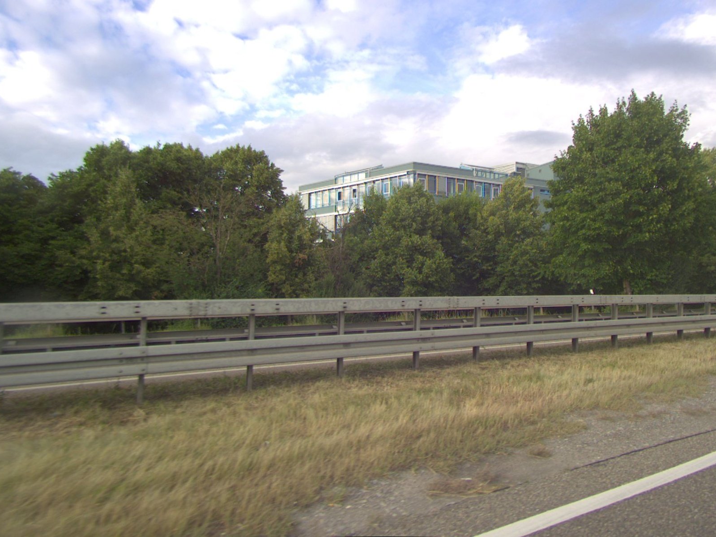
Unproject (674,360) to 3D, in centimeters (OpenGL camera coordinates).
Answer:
(534, -150, -708)

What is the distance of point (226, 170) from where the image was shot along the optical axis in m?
33.8

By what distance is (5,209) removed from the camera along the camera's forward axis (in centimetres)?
2783

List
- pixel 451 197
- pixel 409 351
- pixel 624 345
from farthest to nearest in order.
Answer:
1. pixel 451 197
2. pixel 624 345
3. pixel 409 351

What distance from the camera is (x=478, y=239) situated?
36.8 metres

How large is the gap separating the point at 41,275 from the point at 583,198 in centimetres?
3223

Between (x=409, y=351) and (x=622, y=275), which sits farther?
(x=622, y=275)

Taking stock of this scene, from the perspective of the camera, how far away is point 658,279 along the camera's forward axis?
2901 centimetres

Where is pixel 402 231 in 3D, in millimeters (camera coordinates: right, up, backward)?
(3323, 2684, -32761)

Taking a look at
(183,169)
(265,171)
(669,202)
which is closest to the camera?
(669,202)

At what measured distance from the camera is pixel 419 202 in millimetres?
32783

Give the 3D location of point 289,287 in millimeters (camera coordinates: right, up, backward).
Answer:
(-4308, -1131, -28440)

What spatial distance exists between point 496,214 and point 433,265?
8.14 meters

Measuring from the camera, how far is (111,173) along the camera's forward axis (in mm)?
28836

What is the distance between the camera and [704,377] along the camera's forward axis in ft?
20.8

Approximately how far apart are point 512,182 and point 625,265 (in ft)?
41.8

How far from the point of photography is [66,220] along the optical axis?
92.9 feet

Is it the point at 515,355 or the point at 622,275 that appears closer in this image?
the point at 515,355

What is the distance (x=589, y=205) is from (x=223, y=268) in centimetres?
2237

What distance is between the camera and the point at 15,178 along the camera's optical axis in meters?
28.7

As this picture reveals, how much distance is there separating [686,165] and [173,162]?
35526 mm

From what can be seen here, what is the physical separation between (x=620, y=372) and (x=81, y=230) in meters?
29.2

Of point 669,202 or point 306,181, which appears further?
point 306,181
